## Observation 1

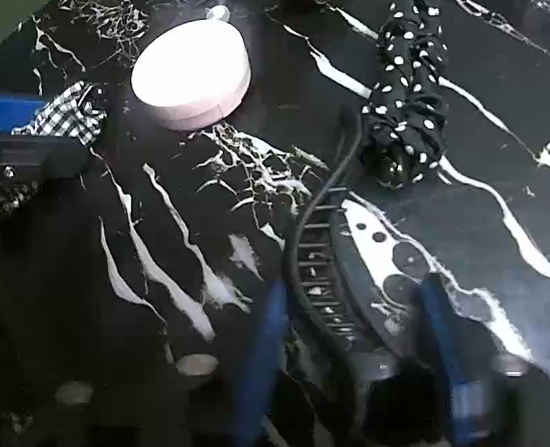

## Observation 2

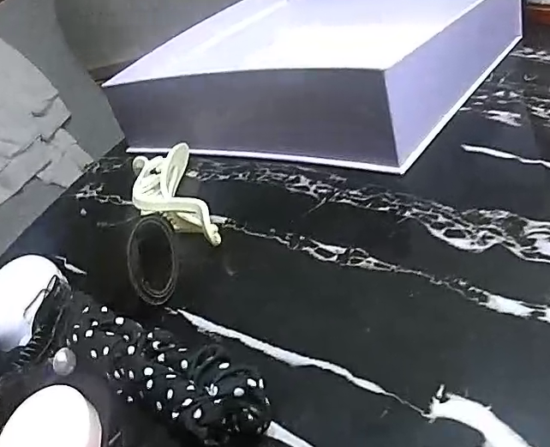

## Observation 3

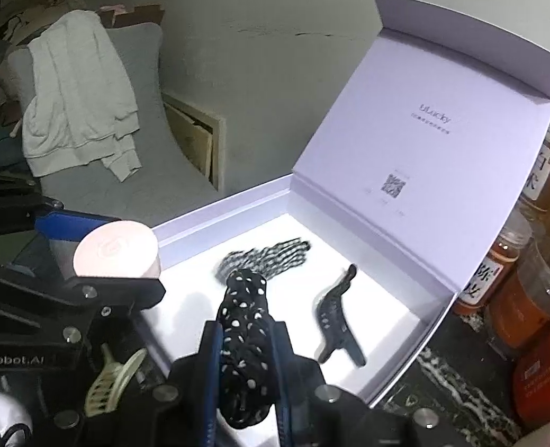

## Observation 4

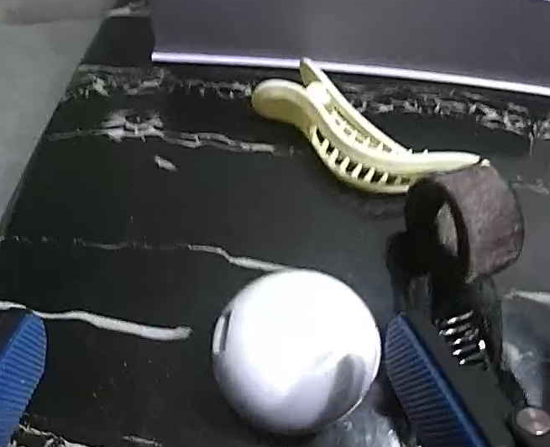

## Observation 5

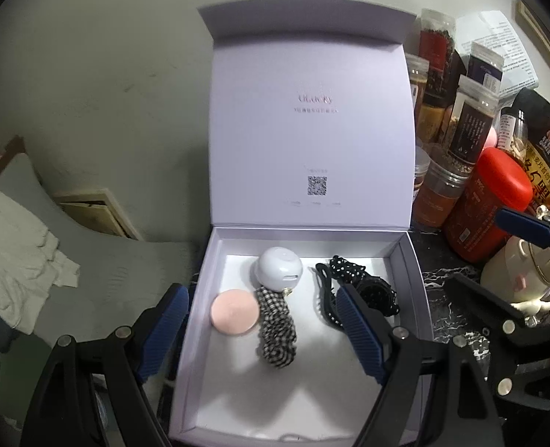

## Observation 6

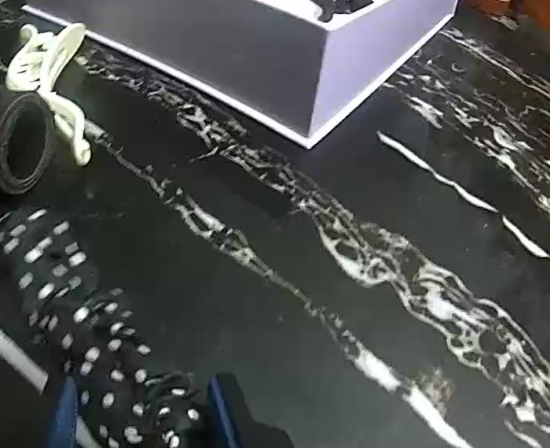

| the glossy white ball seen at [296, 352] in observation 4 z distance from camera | 6 inches |
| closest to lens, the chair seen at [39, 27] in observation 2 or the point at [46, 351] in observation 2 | the point at [46, 351] in observation 2 |
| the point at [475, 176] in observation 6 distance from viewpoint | 9 inches |
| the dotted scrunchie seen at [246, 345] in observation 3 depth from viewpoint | 5 inches |
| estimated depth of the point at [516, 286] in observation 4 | 7 inches |
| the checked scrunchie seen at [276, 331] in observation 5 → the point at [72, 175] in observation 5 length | 31 inches |
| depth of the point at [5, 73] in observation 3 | 51 inches |
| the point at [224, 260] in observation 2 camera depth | 10 inches |
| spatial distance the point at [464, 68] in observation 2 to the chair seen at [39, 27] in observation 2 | 37 inches |
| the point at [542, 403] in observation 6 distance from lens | 6 inches |
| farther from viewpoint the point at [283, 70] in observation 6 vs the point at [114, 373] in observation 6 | the point at [283, 70] in observation 6 |
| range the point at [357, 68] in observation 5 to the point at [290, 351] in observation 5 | 11 inches |
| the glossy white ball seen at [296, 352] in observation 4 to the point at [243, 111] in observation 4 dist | 5 inches |
